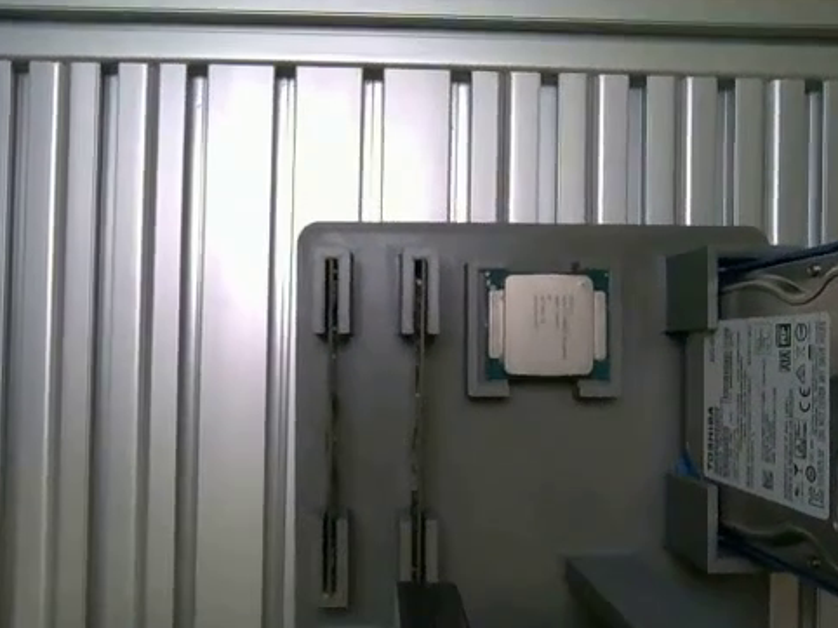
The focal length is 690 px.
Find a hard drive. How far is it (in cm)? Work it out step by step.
Position in the image: (816, 355)
Edges: (810, 249), (810, 580)
Apparent size = 580 - 249 = 331 px
Physical size ≈ 10.5 cm
Distance from the camera = focal length × physical size / apparent size = 690 × 10.5 / 331 = 21.9 cm
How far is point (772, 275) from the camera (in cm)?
23.3
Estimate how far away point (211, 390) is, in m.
0.30
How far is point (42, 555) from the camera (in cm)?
30.2
